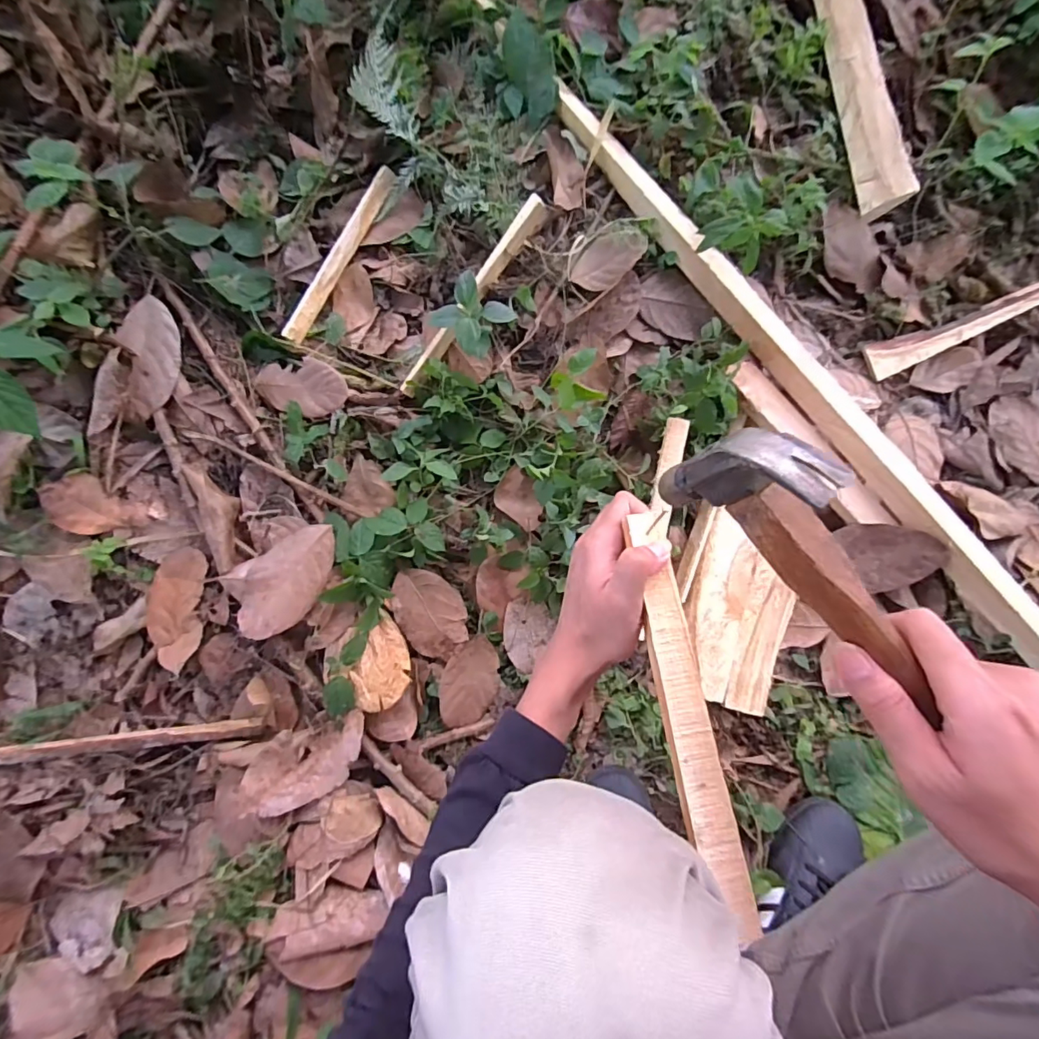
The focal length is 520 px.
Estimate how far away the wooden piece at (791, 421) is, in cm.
60.5
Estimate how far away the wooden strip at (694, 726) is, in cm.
32.9
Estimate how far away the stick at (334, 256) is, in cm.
60.7
